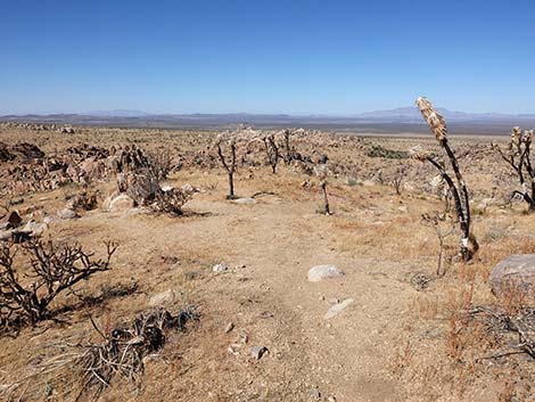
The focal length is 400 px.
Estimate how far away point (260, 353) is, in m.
6.121
